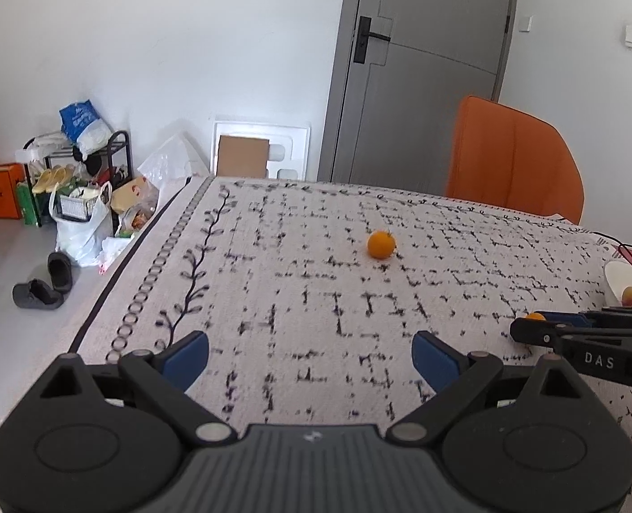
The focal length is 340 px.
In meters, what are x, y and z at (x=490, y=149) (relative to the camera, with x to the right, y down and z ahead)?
(0.397, -0.242, 0.655)

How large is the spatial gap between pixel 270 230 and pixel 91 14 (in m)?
1.78

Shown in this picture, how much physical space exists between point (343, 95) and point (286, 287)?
1434 mm

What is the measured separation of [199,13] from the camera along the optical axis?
1168 millimetres

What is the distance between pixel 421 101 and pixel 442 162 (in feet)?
1.15

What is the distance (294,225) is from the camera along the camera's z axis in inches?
12.86

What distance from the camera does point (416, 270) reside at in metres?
0.29

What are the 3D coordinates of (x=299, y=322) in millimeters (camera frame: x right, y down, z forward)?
(-11, 43, 218)

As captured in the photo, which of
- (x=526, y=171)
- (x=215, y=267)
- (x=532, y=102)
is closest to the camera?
(x=215, y=267)

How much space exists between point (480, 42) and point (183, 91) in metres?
1.50

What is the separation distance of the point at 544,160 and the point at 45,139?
2.13 m

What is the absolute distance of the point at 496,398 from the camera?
0.08 meters

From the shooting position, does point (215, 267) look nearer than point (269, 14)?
Yes

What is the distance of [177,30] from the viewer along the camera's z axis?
1.20 m

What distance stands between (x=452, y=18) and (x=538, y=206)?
3.718 ft

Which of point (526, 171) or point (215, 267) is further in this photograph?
point (526, 171)

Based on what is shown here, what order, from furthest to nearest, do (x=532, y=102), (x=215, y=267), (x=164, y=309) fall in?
(x=532, y=102) > (x=215, y=267) > (x=164, y=309)

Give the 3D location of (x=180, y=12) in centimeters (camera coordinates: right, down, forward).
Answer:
(-63.0, -113.6, 115.1)

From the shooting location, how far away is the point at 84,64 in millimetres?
1203

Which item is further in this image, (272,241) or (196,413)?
(272,241)

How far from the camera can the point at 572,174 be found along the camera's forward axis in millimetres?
676

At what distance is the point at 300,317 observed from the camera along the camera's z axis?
0.22 meters

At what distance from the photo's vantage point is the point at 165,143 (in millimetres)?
1353
